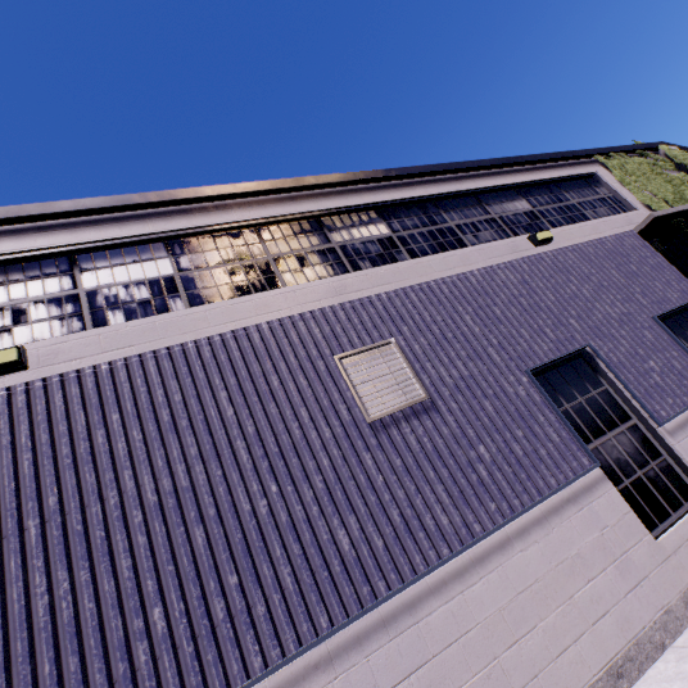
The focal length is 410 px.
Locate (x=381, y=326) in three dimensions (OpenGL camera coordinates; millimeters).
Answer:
(550, 272, -6122)

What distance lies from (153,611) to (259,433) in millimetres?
1864

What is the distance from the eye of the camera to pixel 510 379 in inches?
245

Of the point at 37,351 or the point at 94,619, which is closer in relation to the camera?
the point at 94,619

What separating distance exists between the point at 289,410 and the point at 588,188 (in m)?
9.97

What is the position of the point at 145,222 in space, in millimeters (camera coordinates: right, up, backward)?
(-3012, 1846, -5989)

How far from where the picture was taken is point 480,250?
772 cm

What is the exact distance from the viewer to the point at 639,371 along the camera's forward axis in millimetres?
7060

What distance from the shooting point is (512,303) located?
7.15 m

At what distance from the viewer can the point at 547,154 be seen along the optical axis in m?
10.3

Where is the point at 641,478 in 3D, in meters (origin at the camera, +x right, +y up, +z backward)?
(4.15, -1.86, -6.09)

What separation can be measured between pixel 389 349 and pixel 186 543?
341 centimetres

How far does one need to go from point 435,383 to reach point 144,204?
16.8 ft

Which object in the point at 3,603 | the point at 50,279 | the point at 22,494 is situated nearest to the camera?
the point at 3,603

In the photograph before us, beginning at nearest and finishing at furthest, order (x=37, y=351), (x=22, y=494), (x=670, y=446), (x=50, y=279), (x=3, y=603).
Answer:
(x=3, y=603) < (x=22, y=494) < (x=37, y=351) < (x=50, y=279) < (x=670, y=446)

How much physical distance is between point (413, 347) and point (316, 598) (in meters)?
3.37

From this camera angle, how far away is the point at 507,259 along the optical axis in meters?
7.78

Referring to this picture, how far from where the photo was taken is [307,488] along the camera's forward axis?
4.62 m

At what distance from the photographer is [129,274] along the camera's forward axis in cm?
561

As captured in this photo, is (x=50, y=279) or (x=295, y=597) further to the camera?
(x=50, y=279)

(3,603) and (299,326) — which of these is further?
(299,326)

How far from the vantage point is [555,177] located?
398 inches

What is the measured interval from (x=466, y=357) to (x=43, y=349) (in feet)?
18.2
